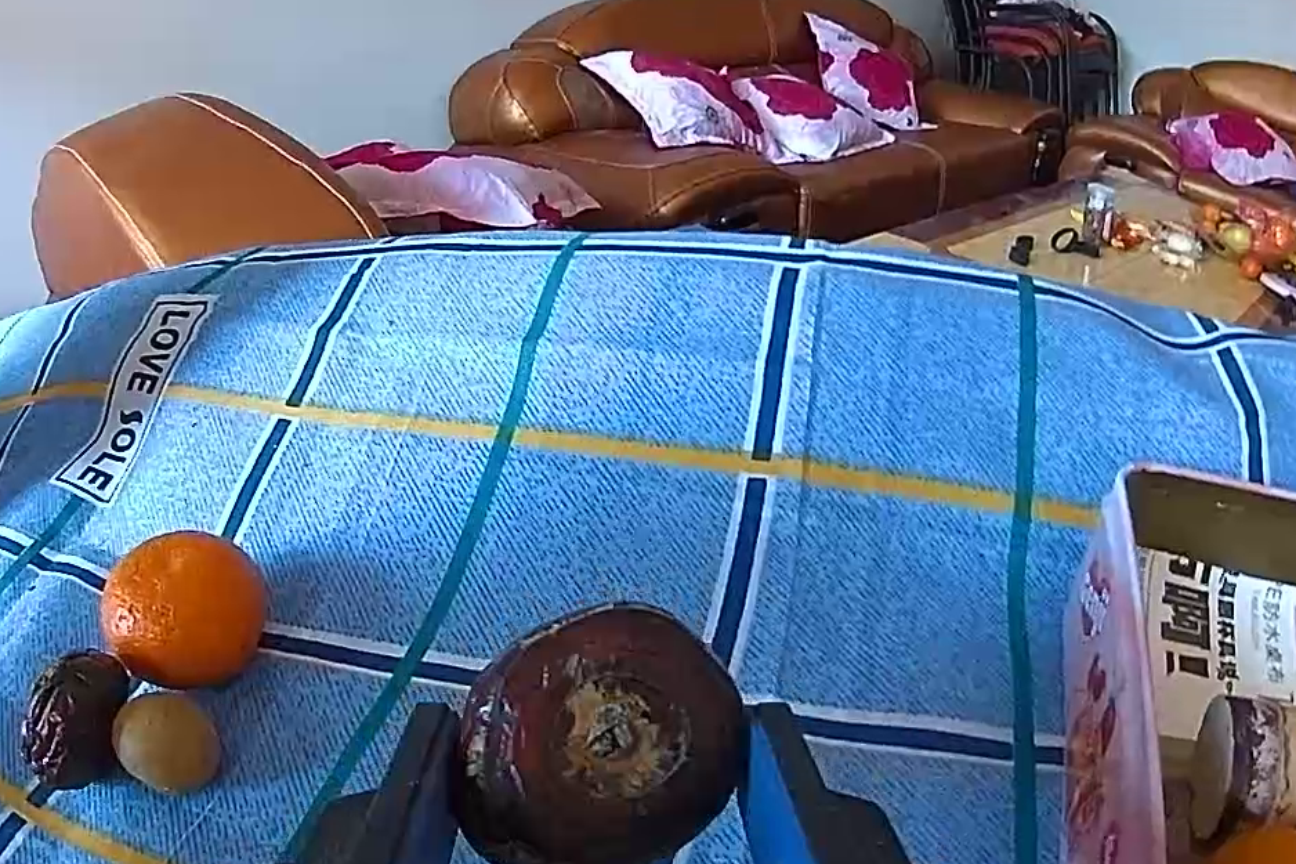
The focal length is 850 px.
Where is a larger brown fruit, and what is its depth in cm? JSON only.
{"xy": [603, 736], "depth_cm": 10.4}
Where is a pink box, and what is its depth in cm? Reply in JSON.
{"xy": [1118, 766], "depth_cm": 13.1}
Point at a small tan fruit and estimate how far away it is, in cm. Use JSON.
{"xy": [166, 741], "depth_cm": 18.0}
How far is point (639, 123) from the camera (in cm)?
212.4
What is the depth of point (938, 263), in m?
0.26
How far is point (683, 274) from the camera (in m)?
0.28
